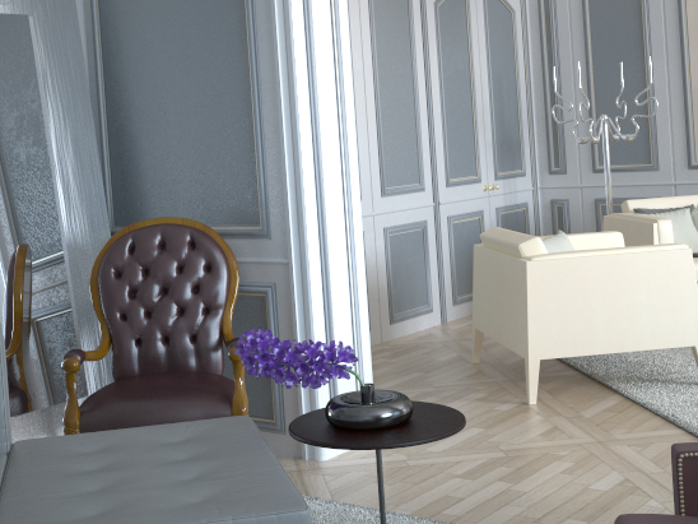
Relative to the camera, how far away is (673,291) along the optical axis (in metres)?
4.47

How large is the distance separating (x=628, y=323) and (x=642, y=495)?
125 cm

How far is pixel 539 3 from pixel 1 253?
434cm

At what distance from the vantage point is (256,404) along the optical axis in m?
3.94

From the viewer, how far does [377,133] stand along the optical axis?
5.82 m

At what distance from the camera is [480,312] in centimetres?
506

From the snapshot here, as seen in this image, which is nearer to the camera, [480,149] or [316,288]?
[316,288]

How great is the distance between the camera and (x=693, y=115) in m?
6.59

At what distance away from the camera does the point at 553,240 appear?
4991mm

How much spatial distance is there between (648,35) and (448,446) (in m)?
3.69

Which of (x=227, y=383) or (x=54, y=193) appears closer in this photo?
(x=227, y=383)

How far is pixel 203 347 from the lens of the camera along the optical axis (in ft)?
12.3

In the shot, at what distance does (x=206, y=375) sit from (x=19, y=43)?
53.4 inches

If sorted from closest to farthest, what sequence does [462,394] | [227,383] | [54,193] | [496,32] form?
[227,383]
[54,193]
[462,394]
[496,32]

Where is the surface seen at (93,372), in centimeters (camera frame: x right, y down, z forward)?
(-91, 39, 402)

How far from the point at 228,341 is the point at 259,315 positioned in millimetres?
210

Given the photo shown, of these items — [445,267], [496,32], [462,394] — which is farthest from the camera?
[496,32]

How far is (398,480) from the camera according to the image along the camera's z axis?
356 centimetres

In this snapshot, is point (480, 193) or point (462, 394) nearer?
point (462, 394)

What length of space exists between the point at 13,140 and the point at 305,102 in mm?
1034

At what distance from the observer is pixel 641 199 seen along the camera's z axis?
244 inches

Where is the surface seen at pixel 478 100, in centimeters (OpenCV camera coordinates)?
(76, -95, 663)

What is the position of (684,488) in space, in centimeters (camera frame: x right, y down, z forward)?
(59, 40, 208)
